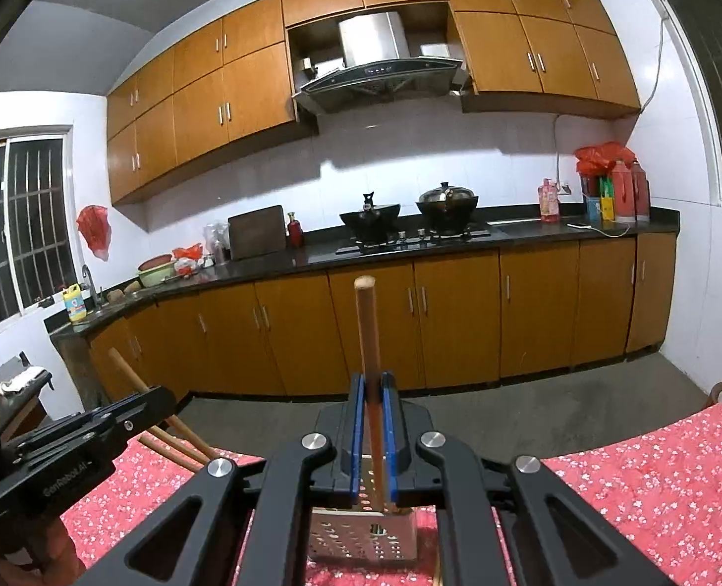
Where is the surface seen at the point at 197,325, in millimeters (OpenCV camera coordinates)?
(-922, 174, 1549)

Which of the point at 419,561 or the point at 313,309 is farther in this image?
the point at 313,309

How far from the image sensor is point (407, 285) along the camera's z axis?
129.9cm

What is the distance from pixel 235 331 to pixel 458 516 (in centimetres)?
162.5

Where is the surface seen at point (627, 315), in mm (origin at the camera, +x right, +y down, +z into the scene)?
(1385, 101, 1141)

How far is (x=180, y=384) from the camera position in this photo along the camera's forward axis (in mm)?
1674

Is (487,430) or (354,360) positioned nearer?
(487,430)

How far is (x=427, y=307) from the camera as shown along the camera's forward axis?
131.6 centimetres

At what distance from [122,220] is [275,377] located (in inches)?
69.55

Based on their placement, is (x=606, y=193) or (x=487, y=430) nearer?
(x=487, y=430)

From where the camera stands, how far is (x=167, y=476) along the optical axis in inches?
14.94

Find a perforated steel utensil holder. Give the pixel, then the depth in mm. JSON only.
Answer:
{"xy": [364, 527], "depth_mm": 196}

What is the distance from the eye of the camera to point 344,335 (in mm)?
1418

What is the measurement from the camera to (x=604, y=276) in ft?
3.670

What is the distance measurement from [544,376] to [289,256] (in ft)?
4.976

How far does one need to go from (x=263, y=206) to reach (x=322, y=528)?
6.353 ft

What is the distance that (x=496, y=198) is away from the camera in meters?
1.630

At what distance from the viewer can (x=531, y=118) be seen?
56.63 inches
